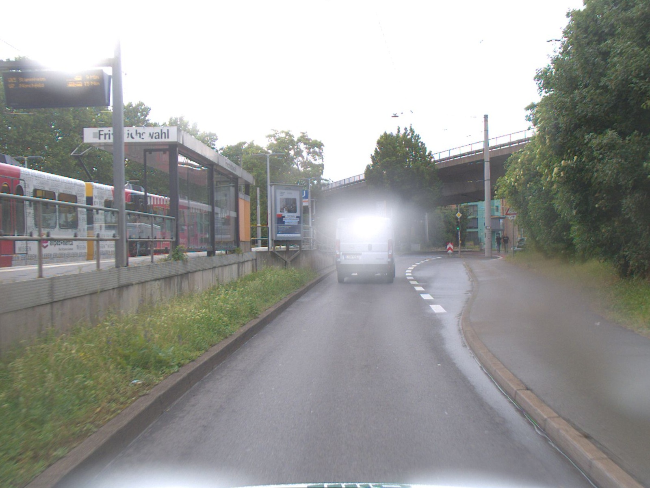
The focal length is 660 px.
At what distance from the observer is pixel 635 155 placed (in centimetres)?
1204

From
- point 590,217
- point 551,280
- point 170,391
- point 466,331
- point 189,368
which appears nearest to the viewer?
point 170,391

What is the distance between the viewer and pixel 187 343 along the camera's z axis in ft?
26.3

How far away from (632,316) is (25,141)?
160 feet

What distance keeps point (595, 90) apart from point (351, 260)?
11.0m

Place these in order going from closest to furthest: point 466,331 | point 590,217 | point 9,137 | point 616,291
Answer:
point 466,331 < point 616,291 < point 590,217 < point 9,137

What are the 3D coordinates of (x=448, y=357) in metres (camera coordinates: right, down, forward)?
(1.59, 1.40, 8.51)

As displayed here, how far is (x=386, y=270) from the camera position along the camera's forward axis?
2222cm

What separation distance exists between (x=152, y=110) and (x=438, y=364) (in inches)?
2486

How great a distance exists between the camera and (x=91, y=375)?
5.78 m

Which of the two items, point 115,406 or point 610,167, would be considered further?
point 610,167

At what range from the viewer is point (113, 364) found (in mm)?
6533

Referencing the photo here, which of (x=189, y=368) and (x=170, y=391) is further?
(x=189, y=368)

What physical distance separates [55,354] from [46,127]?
48510mm

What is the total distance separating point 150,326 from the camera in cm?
765

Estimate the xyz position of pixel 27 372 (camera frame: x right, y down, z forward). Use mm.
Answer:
(-2418, 994, 5341)

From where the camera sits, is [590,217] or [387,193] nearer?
[590,217]

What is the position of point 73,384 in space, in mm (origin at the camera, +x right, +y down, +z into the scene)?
(-2170, 1154, 5666)

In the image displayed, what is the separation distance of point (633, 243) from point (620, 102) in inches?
127

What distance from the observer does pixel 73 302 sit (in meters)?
8.22

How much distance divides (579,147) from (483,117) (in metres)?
43.0

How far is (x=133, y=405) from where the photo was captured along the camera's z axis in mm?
5487

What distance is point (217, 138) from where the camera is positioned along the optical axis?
72315 millimetres
